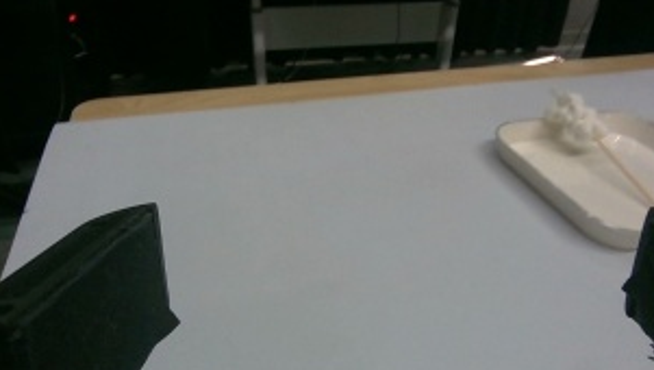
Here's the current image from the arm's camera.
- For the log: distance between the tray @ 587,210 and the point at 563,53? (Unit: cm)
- 249.7 cm.
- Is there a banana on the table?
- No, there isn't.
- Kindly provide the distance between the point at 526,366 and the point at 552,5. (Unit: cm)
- 251.7 cm.
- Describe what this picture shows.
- A pale tabletop with a wooden edge holds a cream tray with a fluffy white tuft and a thin stick, seen between two dark gripper fingers against a dark background.
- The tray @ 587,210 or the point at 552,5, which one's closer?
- The tray @ 587,210.
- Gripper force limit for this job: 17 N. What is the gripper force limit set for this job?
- The gripper force limit is 17 N.
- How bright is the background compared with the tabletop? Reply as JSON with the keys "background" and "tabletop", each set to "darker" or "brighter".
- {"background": "darker", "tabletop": "brighter"}
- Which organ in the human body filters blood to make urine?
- The kidney
